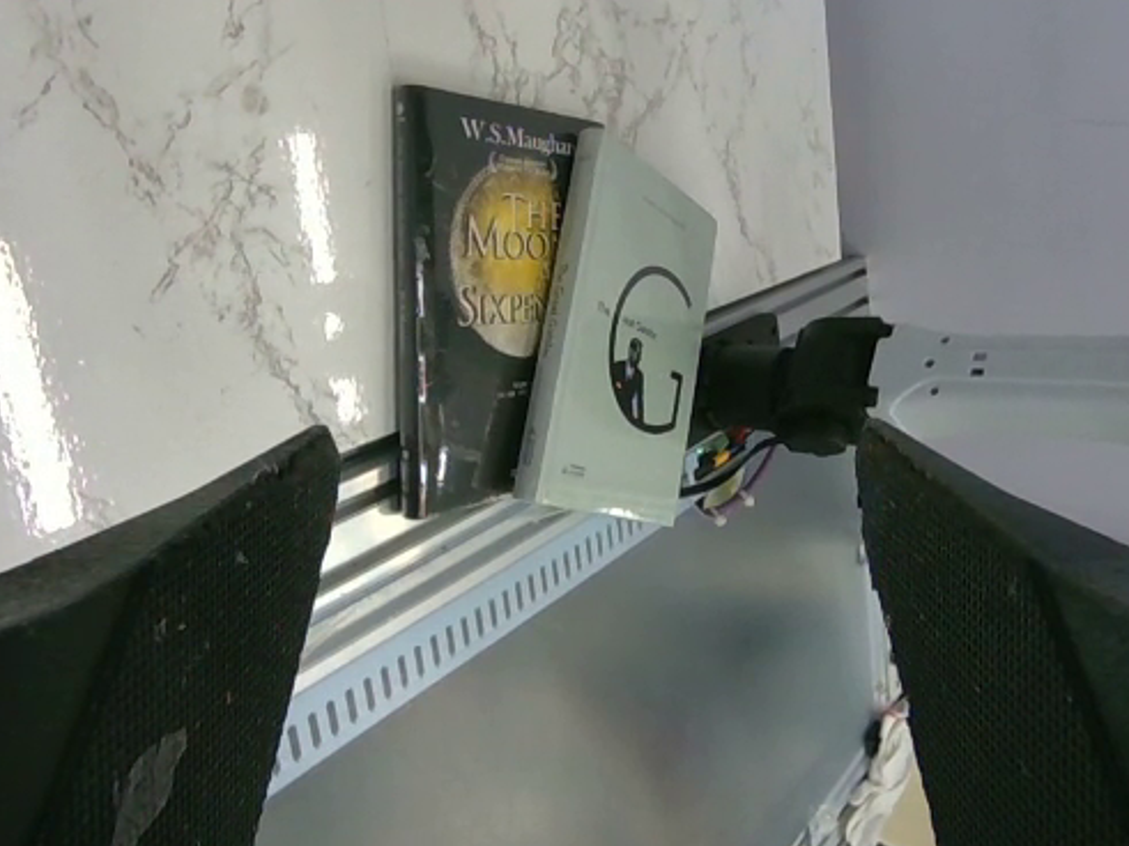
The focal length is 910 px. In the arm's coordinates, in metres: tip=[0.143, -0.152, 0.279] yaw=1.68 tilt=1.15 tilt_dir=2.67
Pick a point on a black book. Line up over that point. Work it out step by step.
Black book: pixel (484, 166)
Going straight down, the gripper lands at: (12, 368)
Gap right in the image ~ 0.215 m
Gap up in the image ~ 0.096 m
Image right, in the arm's axes = (cos(yaw), sin(yaw)) = (cos(1.68), sin(1.68)) = (-0.109, 0.994)
Image up, in the arm's axes = (-sin(yaw), cos(yaw)) = (-0.994, -0.109)
Move = gap right * image right + gap up * image up = 0.215 * (-0.109, 0.994) + 0.096 * (-0.994, -0.109) = (-0.119, 0.203) m
New position = tip + move = (0.143, -0.152) + (-0.119, 0.203) = (0.024, 0.051) m
Length of the move = sqrt((-0.119)**2 + 0.203**2) = 0.235 m
Lined up already (within 0.02 m)? 0.235 >= 0.02, so no
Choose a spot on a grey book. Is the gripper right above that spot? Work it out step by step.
Grey book: pixel (631, 270)
Going straight down, the gripper lands at: (12, 368)
Gap right in the image ~ 0.321 m
Gap up in the image ~ 0.044 m
Image right, in the arm's axes = (cos(yaw), sin(yaw)) = (cos(1.68), sin(1.68)) = (-0.109, 0.994)
Image up, in the arm's axes = (-sin(yaw), cos(yaw)) = (-0.994, -0.109)
Move = gap right * image right + gap up * image up = 0.321 * (-0.109, 0.994) + 0.044 * (-0.994, -0.109) = (-0.079, 0.314) m
New position = tip + move = (0.143, -0.152) + (-0.079, 0.314) = (0.064, 0.162) m
Length of the move = sqrt((-0.079)**2 + 0.314**2) = 0.324 m
Lined up (within 0.02 m)? 0.324 >= 0.02, so no
